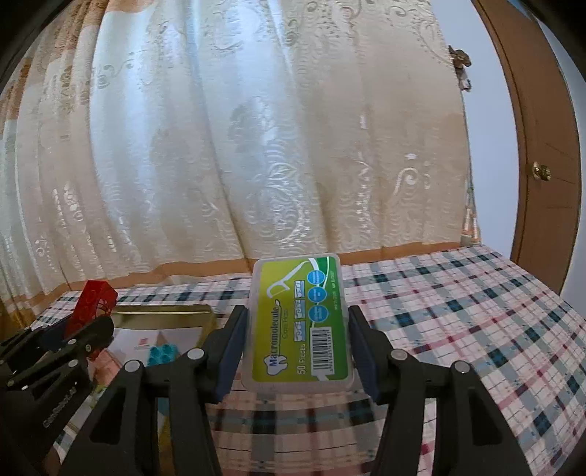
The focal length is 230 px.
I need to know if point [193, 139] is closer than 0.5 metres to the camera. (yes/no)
yes
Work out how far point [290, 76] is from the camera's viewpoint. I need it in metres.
about 0.274 metres
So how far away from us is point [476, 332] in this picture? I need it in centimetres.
about 19.4 centimetres
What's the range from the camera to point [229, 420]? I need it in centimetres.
about 15.3 centimetres
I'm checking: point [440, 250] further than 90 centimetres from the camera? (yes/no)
no
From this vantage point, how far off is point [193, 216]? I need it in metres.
about 0.361 metres
